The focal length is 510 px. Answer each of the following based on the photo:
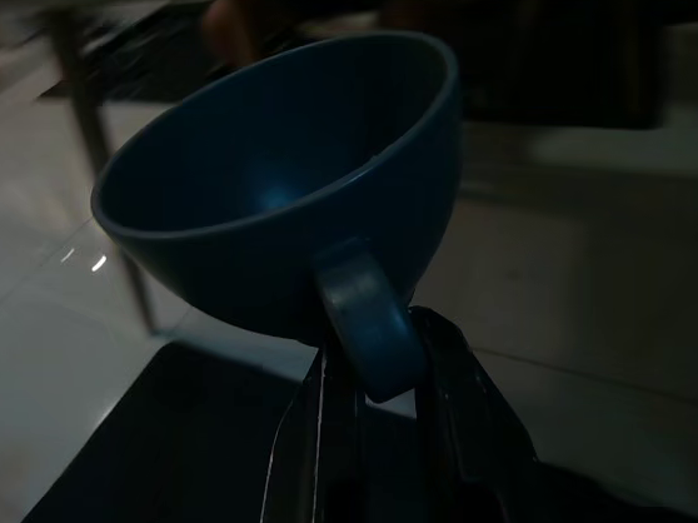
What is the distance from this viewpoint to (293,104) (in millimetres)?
164

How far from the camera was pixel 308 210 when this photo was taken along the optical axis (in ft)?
0.280

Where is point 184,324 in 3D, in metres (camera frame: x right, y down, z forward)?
(-0.352, 0.134, 1.082)

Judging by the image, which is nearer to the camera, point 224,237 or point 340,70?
point 224,237

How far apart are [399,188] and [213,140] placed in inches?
3.64

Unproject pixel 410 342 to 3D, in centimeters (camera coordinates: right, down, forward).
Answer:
(1.0, 1.3, 8.0)

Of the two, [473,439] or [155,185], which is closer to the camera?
[473,439]

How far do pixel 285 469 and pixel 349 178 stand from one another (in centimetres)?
4.7

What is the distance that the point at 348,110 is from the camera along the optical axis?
16.1 centimetres

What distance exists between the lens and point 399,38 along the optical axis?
131mm

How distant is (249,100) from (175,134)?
0.085ft

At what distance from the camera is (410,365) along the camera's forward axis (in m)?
0.079

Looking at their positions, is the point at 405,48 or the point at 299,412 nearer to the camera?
the point at 299,412

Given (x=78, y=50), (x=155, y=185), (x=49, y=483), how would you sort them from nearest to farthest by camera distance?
(x=155, y=185) < (x=78, y=50) < (x=49, y=483)

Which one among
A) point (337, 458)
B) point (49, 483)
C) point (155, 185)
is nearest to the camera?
point (337, 458)

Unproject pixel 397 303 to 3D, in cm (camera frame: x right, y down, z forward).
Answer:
(0.8, 0.7, 8.3)

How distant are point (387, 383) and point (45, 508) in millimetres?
1037

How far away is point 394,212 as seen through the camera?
96mm

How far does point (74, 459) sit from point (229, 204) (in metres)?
0.961

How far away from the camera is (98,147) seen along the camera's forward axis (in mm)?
791

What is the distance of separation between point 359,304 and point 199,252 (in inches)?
1.23

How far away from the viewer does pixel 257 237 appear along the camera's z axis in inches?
3.40

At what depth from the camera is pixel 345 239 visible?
9.2cm
